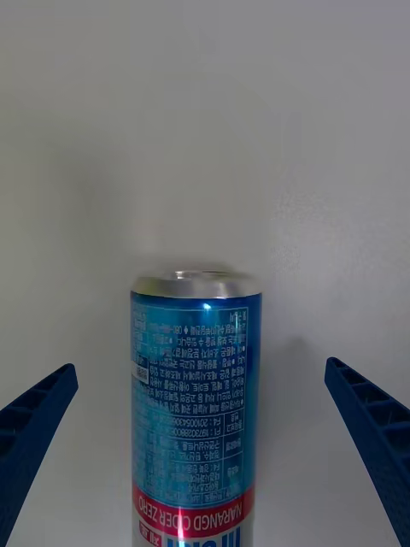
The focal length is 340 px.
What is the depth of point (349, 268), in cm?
15.3
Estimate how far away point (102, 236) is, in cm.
16.1
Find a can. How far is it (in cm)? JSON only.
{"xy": [195, 410], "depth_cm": 11.5}
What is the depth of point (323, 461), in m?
0.159
